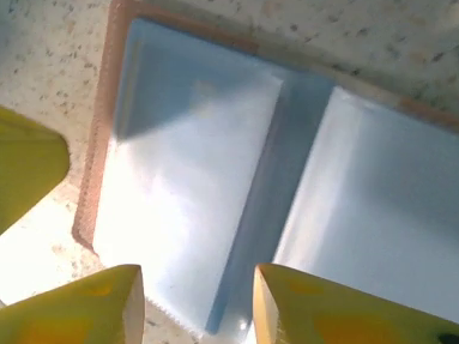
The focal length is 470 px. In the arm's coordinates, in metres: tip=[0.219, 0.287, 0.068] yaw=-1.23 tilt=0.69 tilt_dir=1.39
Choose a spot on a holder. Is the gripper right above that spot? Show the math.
Holder: at (285, 181)
Going straight down, the gripper lands at: (294, 218)
Gap right in the picture ≈ -0.002 m
Gap up in the picture ≈ 0.010 m
Picture right, in the arm's axes = (cos(yaw), sin(yaw)) = (cos(-1.23), sin(-1.23)) = (0.334, -0.942)
Picture up, in the arm's axes = (-sin(yaw), cos(yaw)) = (0.942, 0.334)
Move = gap right · picture right + gap up · picture up = -0.002 · (0.334, -0.942) + 0.010 · (0.942, 0.334) = (0.009, 0.005) m
Target = tip + move = (0.219, 0.287) + (0.009, 0.005) = (0.228, 0.292) m
Length of the move = √(0.009² + 0.005²) = 0.010 m
Lined up (within 0.02 m)? 0.010 < 0.02, so yes
